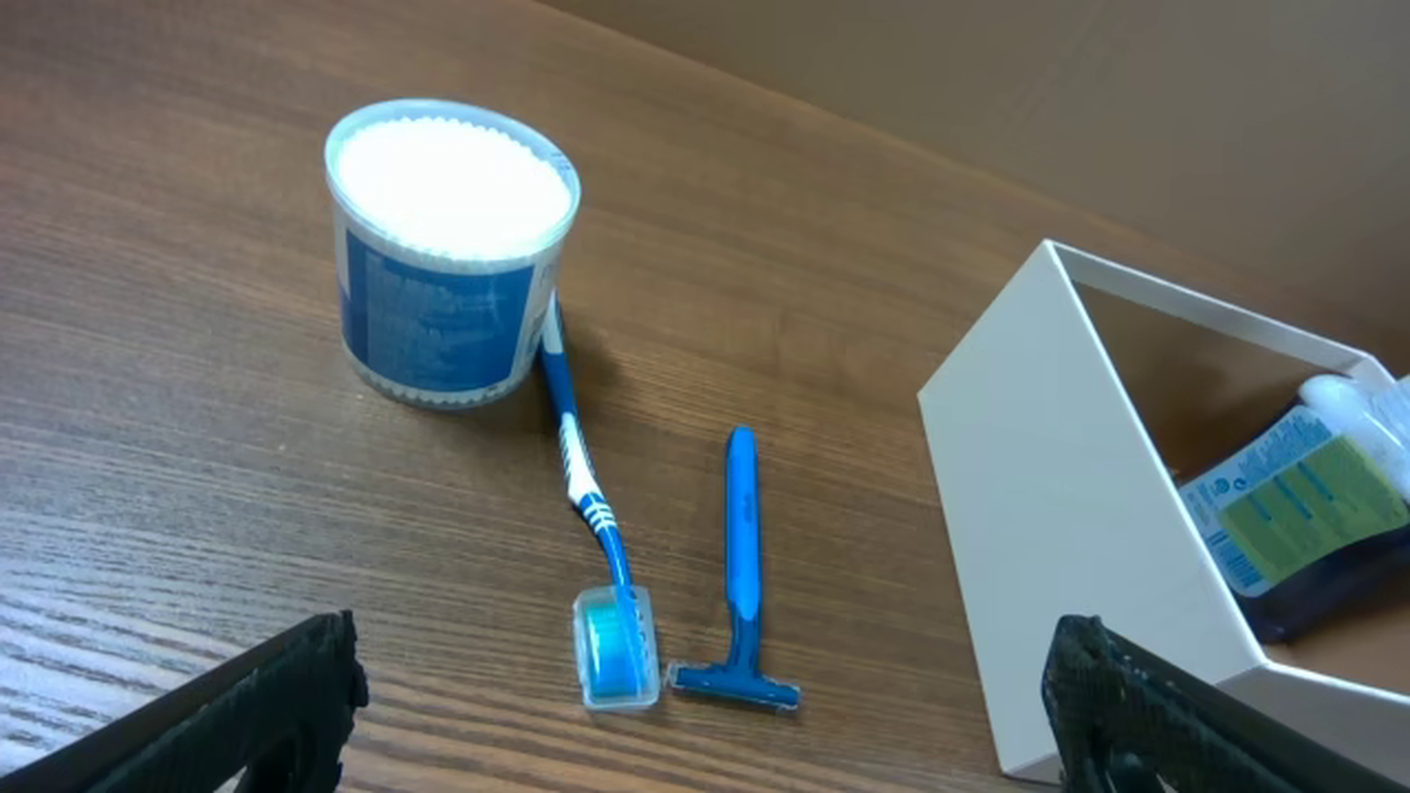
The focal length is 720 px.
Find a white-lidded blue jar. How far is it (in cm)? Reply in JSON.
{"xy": [443, 287], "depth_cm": 22.2}
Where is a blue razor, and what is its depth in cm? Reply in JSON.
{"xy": [732, 679], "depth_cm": 23.0}
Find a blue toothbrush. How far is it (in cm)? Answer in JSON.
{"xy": [613, 626], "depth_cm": 22.7}
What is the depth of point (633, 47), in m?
0.537
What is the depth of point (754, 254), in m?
0.407
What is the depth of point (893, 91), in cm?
56.6
